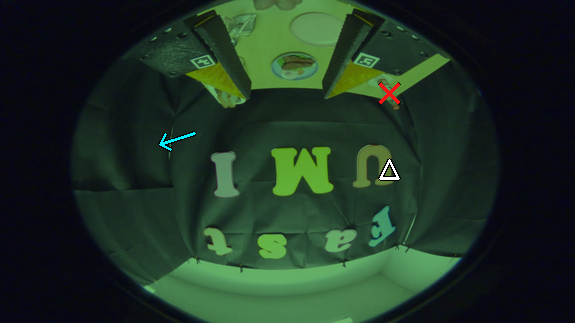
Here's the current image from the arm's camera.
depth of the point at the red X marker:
0.453 metres
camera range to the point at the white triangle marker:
0.811 metres
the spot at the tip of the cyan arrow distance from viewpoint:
0.664 metres
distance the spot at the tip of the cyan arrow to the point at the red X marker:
1.303 metres
